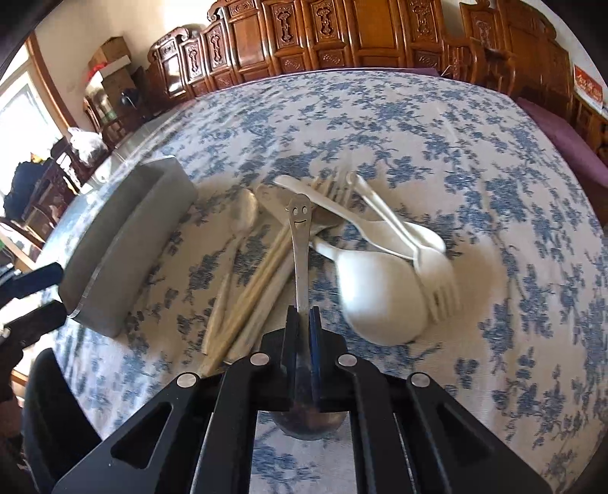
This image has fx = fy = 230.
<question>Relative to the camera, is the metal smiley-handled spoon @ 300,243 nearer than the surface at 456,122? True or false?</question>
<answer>True.</answer>
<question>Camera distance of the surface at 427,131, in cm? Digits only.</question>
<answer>23.6</answer>
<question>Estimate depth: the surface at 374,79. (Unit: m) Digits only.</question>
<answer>0.386</answer>
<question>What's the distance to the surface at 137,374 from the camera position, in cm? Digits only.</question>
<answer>14.3</answer>
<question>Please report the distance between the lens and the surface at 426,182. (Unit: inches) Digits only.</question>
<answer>7.4</answer>
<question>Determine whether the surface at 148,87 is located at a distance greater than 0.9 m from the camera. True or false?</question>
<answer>True.</answer>
